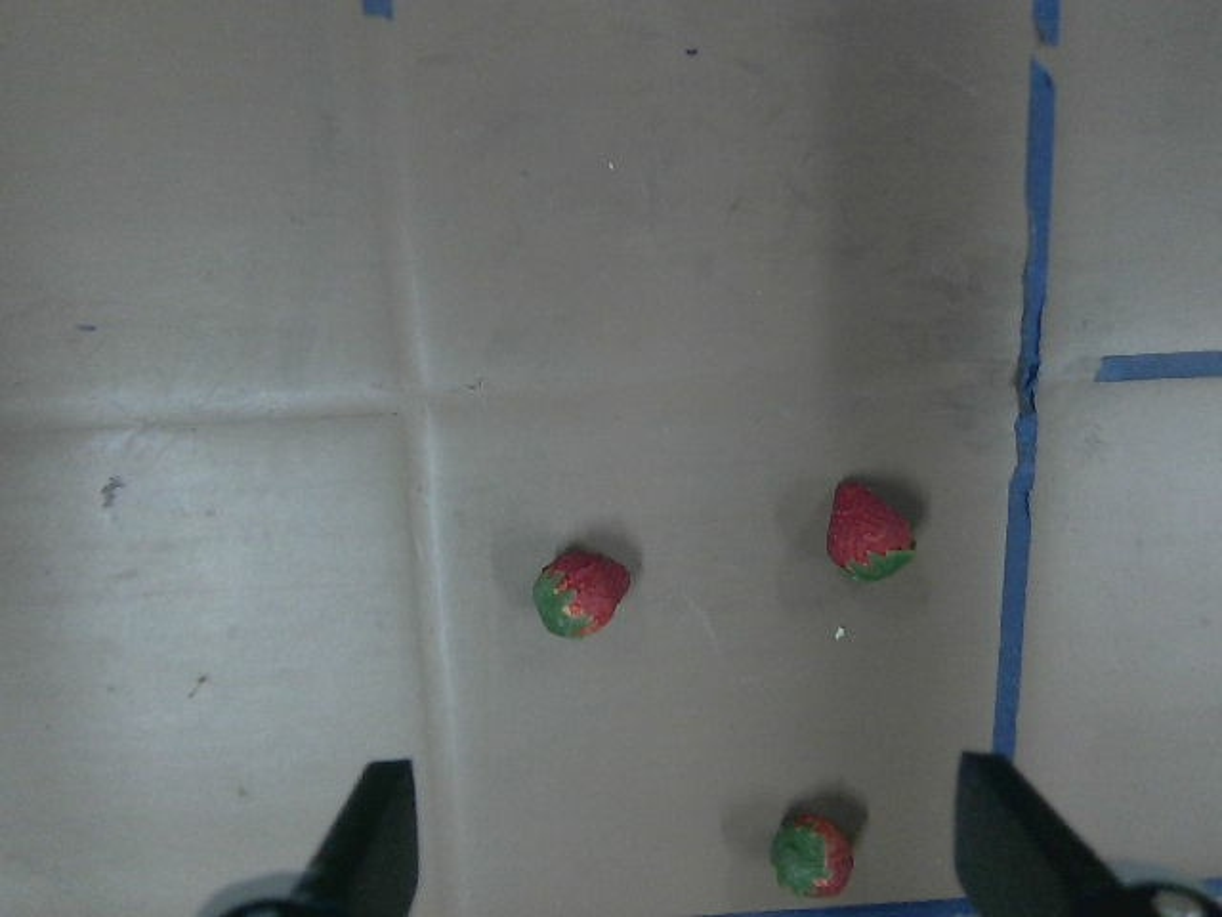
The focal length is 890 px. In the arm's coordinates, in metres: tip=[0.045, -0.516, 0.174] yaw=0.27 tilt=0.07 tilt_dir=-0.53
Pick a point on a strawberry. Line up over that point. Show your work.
Strawberry: pixel (871, 543)
Where the gripper would land: (625, 534)
Error right in the image ≈ 0.088 m
Error up in the image ≈ 0.000 m
Image right, in the arm's axes = (cos(yaw), sin(yaw)) = (cos(0.27), sin(0.27)) = (0.964, 0.267)
Image up, in the arm's axes = (-sin(yaw), cos(yaw)) = (-0.267, 0.964)
Move = error right · image right + error up · image up = 0.088 · (0.964, 0.267) + 0.000 · (-0.267, 0.964) = (0.085, 0.023) m
New position = tip + move = (0.045, -0.516) + (0.085, 0.023) = (0.130, -0.493) m
Distance to move = √(0.085² + 0.023²) = 0.088 m
Lined up to begin with (within 0.02 m)? 0.088 ≥ 0.02, so no
